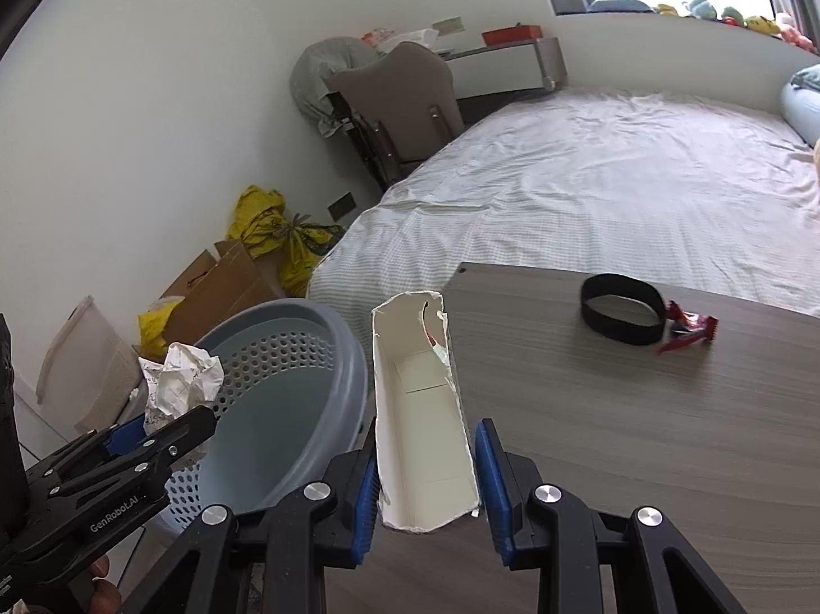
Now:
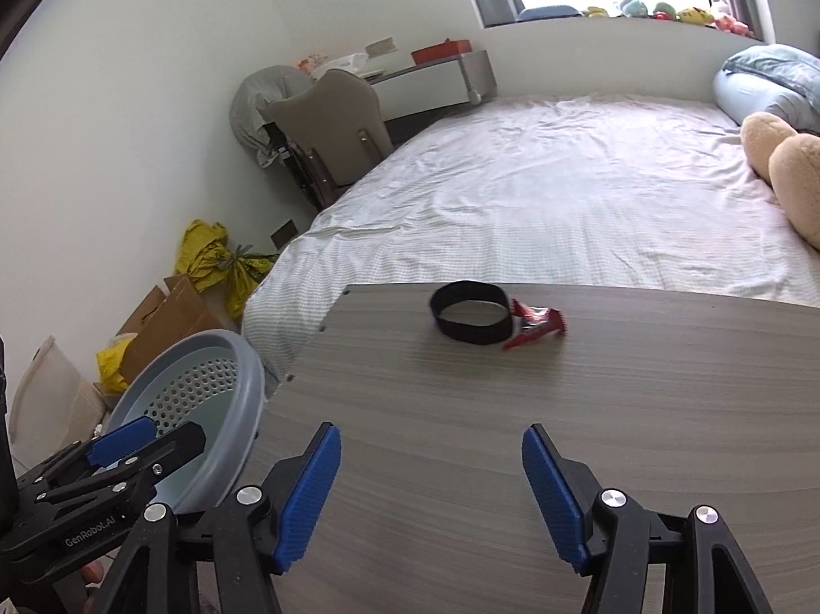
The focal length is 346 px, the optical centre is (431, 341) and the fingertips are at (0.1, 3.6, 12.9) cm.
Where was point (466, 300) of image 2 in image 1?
[608, 295]
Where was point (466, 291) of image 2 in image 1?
[614, 286]
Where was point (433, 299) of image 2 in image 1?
[582, 290]
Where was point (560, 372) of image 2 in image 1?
[710, 382]
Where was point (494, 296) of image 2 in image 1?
[643, 294]
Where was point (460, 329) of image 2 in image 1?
[617, 327]
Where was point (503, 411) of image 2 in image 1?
[661, 418]
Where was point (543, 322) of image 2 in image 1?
[700, 328]
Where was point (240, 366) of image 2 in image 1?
[338, 341]
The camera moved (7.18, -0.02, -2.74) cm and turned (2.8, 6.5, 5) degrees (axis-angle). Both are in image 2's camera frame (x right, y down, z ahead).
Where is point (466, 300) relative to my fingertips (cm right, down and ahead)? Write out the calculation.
In image 1: (608, 295)
Lens distortion: too large to triangulate
Estimated depth ≈ 27.0 cm
Right of the camera = (x − centre x) × depth ÷ focal length = (466 − 431) × 27.0 ÷ 346 = 2.7 cm
Down from the camera = (y − centre y) × depth ÷ focal length = (300 − 341) × 27.0 ÷ 346 = -3.2 cm
From the fingertips = (right, down, depth) − fingertips = (2.7, -3.2, 27.0) − (0.1, 3.6, 12.9) = (2.6, -6.8, 14.1) cm
Between the fingers? no
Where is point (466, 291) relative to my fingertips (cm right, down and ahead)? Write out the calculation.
In image 1: (614, 286)
Lens distortion: too large to triangulate
Estimated depth ≈ 26.4 cm
Right of the camera = (x − centre x) × depth ÷ focal length = (466 − 431) × 26.4 ÷ 346 = 2.7 cm
Down from the camera = (y − centre y) × depth ÷ focal length = (291 − 341) × 26.4 ÷ 346 = -3.8 cm
From the fingertips = (right, down, depth) − fingertips = (2.7, -3.8, 26.4) − (0.1, 3.6, 12.9) = (2.6, -7.4, 13.5) cm
Between the fingers? no
